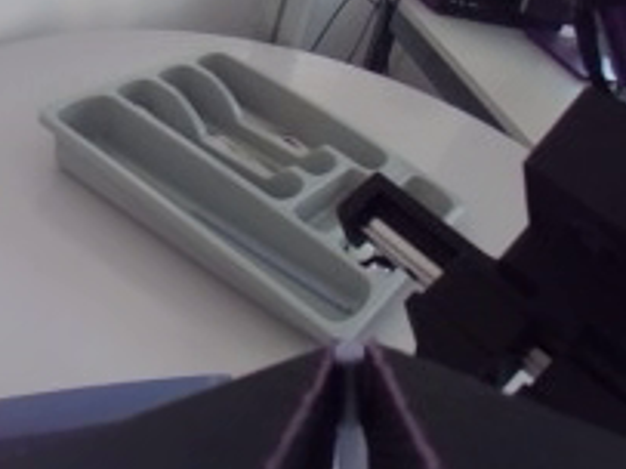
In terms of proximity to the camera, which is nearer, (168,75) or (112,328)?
(112,328)

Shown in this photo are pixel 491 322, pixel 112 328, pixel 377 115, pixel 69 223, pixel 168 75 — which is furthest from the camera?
pixel 377 115

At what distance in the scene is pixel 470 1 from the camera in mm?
1378

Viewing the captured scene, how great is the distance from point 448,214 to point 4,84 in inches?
20.78

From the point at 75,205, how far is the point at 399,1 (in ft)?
3.299

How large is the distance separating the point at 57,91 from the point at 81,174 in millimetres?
190

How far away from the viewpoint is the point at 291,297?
0.550m

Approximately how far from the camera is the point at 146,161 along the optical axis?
68.3 centimetres

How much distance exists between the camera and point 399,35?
1.488 meters

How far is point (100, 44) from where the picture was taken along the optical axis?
886 millimetres

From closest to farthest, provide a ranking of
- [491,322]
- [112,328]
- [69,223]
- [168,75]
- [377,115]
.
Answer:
[491,322] < [112,328] < [69,223] < [168,75] < [377,115]

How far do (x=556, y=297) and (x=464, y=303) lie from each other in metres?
0.026

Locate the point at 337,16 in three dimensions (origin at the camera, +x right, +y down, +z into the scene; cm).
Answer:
(5.3, -49.2, 153.1)

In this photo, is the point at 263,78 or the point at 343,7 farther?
the point at 343,7

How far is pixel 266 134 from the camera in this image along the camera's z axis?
0.767 meters

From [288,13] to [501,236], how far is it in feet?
1.622

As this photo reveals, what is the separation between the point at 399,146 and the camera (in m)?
0.882

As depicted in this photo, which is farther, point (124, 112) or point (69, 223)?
point (124, 112)

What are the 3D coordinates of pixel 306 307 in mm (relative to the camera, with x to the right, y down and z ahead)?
(-5, 57, 548)

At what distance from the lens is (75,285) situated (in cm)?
54.8

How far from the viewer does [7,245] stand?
1.837 ft

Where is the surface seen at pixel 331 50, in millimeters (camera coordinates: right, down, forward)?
(41, -428, 1596)

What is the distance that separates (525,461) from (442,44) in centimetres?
128.2
